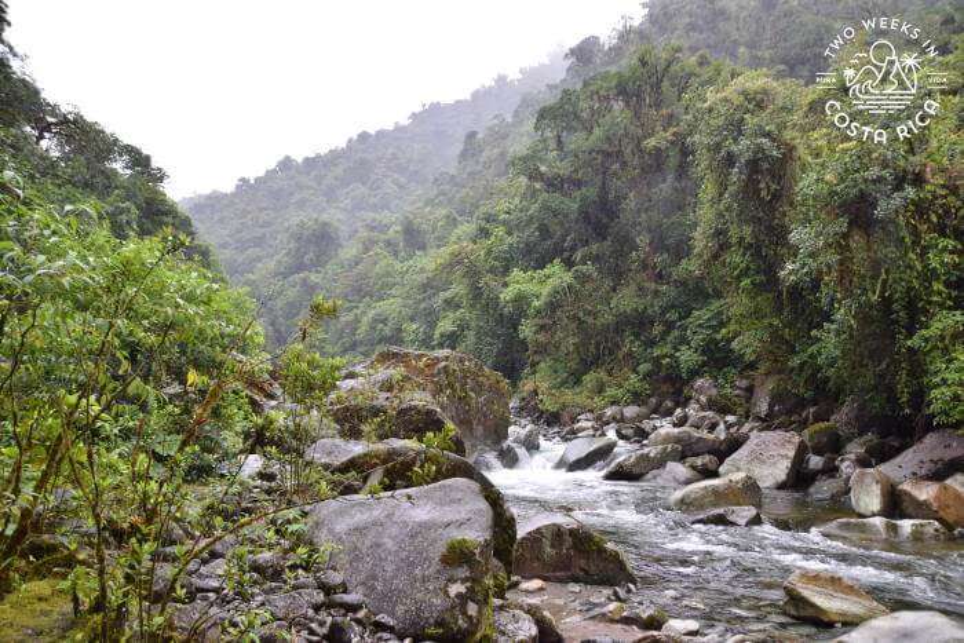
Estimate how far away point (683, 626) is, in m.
5.141
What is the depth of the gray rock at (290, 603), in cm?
353.9
